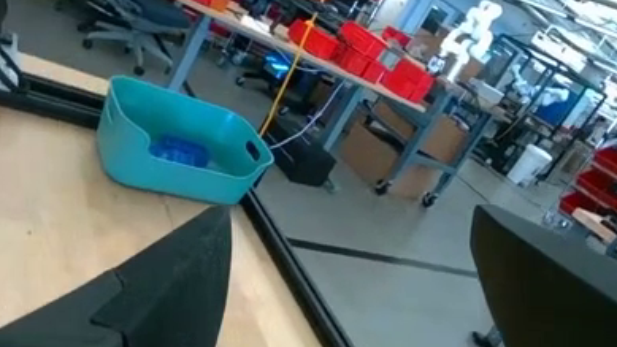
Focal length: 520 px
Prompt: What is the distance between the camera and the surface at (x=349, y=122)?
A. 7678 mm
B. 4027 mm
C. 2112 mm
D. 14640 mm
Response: B.

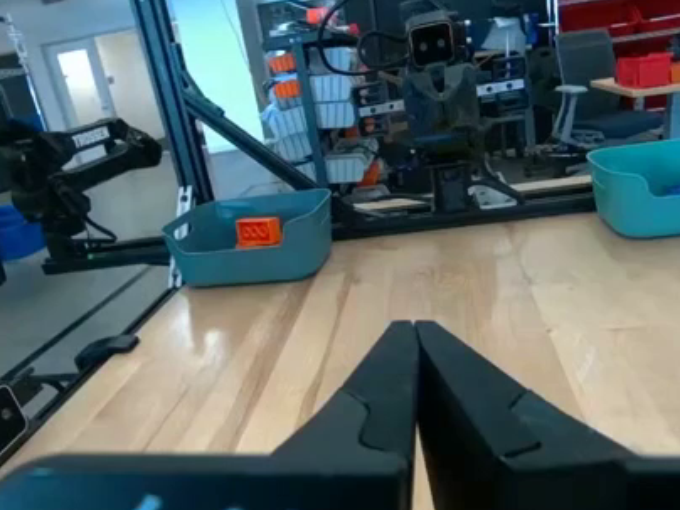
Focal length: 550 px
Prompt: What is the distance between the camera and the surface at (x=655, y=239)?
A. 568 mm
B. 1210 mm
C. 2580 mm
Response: A.

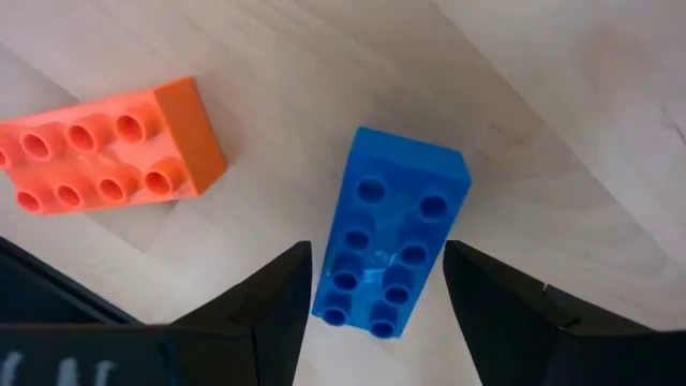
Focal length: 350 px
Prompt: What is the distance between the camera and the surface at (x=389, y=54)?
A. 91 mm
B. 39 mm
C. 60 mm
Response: A.

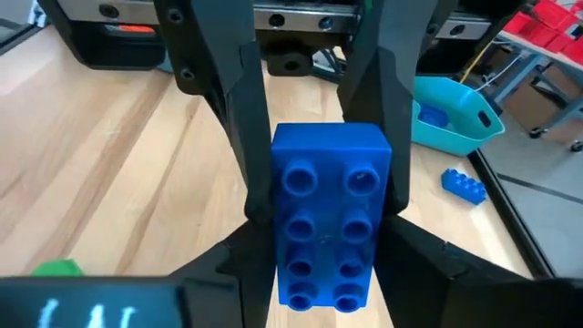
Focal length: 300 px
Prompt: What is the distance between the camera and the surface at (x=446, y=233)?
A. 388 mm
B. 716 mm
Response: A.

